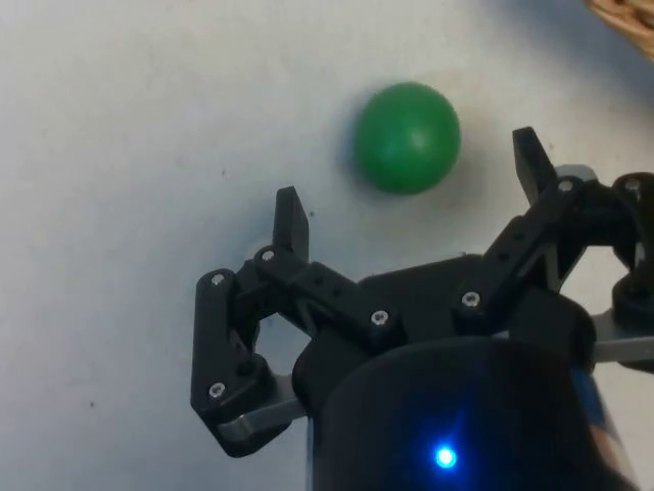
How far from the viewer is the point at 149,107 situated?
263mm

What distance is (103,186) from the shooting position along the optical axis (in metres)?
0.280

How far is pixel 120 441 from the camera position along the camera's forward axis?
1.186 ft

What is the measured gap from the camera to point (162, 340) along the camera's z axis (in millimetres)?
325

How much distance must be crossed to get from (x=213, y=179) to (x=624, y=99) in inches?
7.17

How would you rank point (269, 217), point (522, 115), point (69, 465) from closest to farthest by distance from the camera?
point (522, 115) < point (269, 217) < point (69, 465)

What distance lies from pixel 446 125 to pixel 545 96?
58mm

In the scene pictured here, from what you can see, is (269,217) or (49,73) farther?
(269,217)

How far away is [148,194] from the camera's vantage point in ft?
0.929

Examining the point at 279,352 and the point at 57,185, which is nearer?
the point at 57,185

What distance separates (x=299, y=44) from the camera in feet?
0.826

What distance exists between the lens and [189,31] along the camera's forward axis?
248 millimetres

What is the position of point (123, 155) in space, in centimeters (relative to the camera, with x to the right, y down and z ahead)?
(-9.0, -4.4, 27.3)

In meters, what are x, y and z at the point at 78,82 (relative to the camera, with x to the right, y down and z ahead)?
(-0.103, -0.071, 0.257)

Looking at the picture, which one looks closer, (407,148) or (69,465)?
(407,148)

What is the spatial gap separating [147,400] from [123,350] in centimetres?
3.7

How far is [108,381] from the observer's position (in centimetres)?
33.8

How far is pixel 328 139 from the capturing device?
273 mm

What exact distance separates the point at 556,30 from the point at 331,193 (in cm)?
11.5

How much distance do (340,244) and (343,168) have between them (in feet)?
0.131

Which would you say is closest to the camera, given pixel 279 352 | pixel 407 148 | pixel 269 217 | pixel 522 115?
pixel 407 148

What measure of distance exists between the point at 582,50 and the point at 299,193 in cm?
13.3

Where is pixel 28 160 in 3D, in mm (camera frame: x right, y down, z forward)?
(-131, -42, 273)
